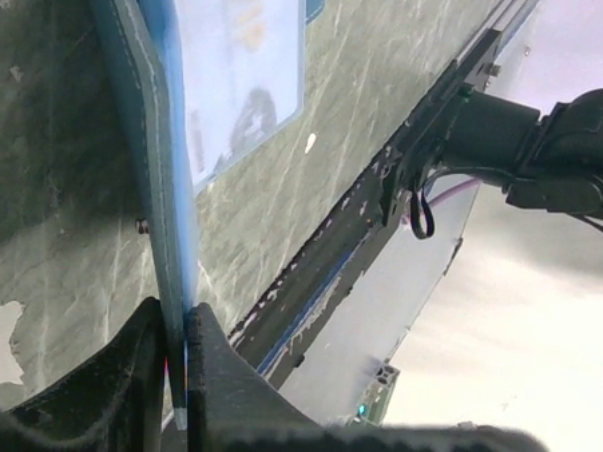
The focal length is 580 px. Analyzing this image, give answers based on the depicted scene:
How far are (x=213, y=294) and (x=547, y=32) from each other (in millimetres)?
605

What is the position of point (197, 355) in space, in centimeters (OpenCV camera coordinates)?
(-1.9, 2.3, 10.0)

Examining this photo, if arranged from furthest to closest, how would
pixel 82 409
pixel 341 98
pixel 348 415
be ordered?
1. pixel 348 415
2. pixel 341 98
3. pixel 82 409

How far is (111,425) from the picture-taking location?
0.223ft

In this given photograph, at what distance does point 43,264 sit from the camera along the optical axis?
6.03 inches

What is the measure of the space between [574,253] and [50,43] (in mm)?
1033

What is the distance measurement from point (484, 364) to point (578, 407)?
15.1 centimetres

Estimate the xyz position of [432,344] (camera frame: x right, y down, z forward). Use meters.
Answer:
(0.224, 0.209, 1.063)

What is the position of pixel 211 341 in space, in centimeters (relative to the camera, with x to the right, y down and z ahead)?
(-1.7, 2.2, 10.9)

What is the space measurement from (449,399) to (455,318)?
0.140 m

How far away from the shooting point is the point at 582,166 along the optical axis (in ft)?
1.372

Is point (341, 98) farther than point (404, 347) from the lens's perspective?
No

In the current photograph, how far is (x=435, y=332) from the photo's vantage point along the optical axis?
3.491ft

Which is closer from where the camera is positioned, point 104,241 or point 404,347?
point 104,241

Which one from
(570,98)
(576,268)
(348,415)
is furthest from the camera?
(576,268)

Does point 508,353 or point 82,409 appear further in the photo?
point 508,353

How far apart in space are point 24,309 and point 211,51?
3.60 inches

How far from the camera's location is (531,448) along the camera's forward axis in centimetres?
3.6

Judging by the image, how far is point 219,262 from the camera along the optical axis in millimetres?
253

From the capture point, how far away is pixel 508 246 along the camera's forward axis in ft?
3.451

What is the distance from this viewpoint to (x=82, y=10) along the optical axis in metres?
0.131

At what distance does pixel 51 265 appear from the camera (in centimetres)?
15.6

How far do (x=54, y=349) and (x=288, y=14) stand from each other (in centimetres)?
13.0
